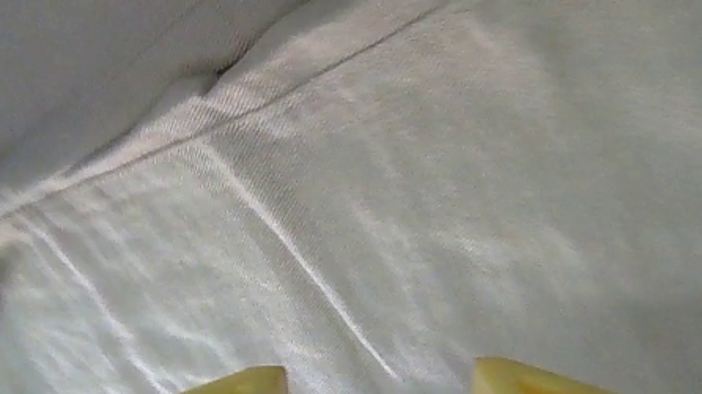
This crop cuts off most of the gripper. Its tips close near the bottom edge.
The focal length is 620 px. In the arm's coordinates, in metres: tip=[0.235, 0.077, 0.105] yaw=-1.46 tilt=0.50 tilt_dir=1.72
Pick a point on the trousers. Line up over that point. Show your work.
Trousers: at (499, 141)
Spot straight below the gripper: (543, 150)
Gap right in the picture ≈ -0.012 m
Gap up in the picture ≈ 0.000 m
Picture right, in the arm's axes = (cos(yaw), sin(yaw)) = (cos(-1.46), sin(-1.46)) = (0.111, -0.994)
Picture up, in the arm's axes = (-sin(yaw), cos(yaw)) = (0.994, 0.111)
Move = gap right × picture right + gap up × picture up = -0.012 × (0.111, -0.994) + 0.000 × (0.994, 0.111) = (-0.001, 0.012) m
Goal = tip + move = (0.235, 0.077) + (-0.001, 0.012) = (0.234, 0.089) m
Distance to move = √((-0.001)² + 0.012²) = 0.012 m
Already lined up (within 0.02 m)? 0.012 < 0.02, so yes
